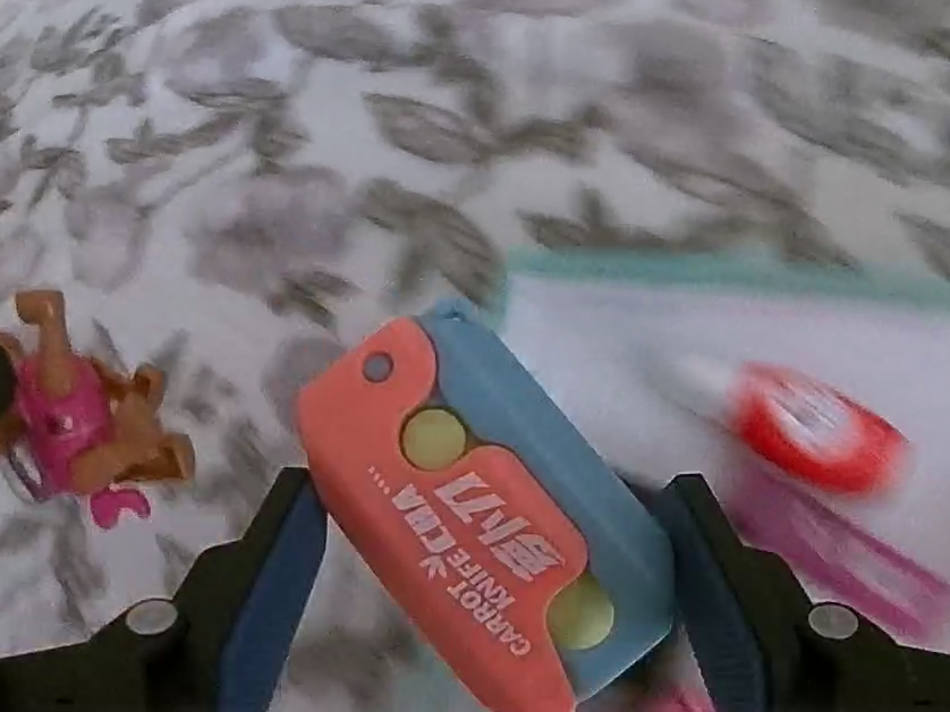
how wide would u say the orange-and-blue toy at (474,500) is
I need it in centimetres. Around 4.0 cm
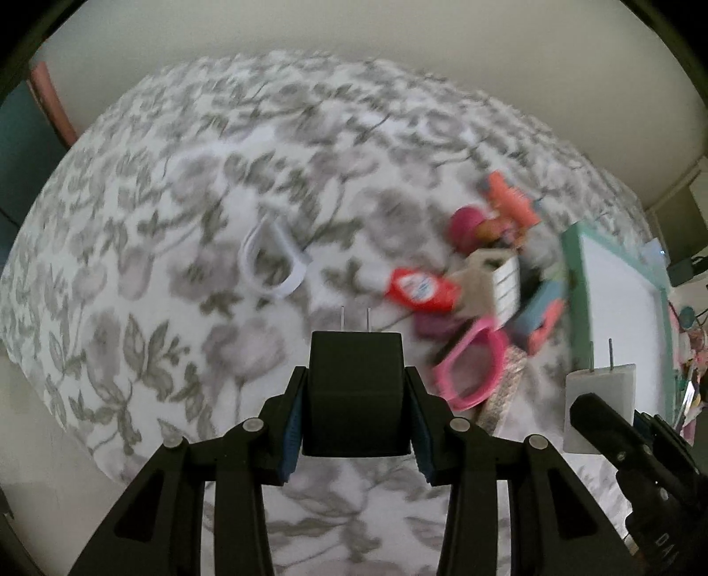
how wide would u say the black cube-shaped plug adapter at (357,413) is
I need it in centimetres. Around 4.0 cm
